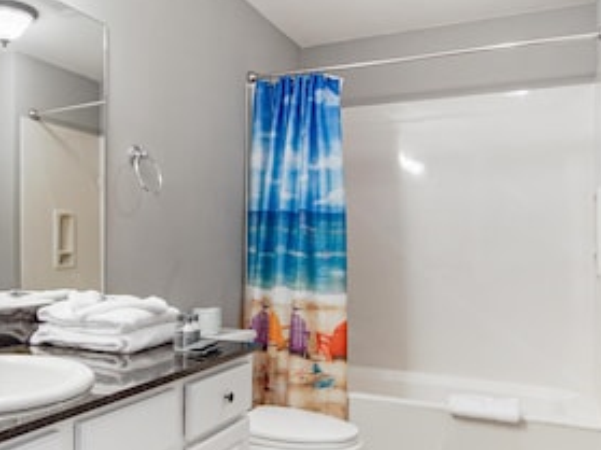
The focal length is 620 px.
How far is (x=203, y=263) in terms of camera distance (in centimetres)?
269

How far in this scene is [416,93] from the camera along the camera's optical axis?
3.67 metres

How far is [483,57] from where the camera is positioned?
3.54 m

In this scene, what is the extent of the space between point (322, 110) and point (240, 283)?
919 mm

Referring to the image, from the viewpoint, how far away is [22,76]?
175cm

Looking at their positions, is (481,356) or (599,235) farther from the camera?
(481,356)

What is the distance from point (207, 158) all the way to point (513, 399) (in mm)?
1812

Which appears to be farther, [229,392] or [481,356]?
[481,356]

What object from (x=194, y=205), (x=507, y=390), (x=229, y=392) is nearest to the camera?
(x=229, y=392)

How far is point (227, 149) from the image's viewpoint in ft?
9.54

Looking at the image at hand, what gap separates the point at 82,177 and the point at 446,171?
7.50ft

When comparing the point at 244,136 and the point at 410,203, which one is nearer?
the point at 244,136

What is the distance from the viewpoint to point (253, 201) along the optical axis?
305 cm

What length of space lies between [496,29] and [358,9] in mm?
769

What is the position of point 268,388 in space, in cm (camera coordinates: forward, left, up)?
(299, 17, -79)

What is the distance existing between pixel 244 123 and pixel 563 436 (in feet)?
6.39

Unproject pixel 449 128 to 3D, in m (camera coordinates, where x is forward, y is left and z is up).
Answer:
(3.65, -0.81, 0.54)

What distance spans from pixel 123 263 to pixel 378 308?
77.4 inches

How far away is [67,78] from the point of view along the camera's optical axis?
191cm

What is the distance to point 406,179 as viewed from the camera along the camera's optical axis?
3.73 m

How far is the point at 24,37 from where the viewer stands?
1.77 m

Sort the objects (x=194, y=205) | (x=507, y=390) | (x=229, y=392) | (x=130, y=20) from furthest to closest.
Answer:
(x=507, y=390)
(x=194, y=205)
(x=130, y=20)
(x=229, y=392)

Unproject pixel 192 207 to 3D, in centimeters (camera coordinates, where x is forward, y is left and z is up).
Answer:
(261, 47, 7)
